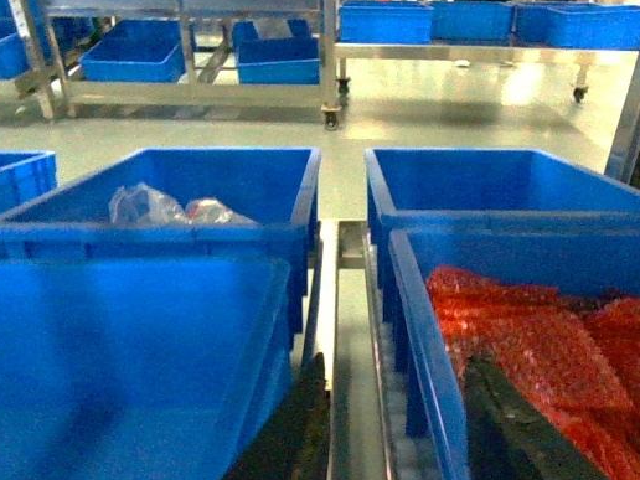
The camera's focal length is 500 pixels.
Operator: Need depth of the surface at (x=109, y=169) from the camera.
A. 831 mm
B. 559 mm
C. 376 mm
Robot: A
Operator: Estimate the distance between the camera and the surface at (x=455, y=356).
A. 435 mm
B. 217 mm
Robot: A
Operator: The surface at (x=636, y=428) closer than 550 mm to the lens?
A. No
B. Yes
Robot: B
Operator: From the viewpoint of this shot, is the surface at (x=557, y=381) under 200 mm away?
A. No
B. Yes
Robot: A
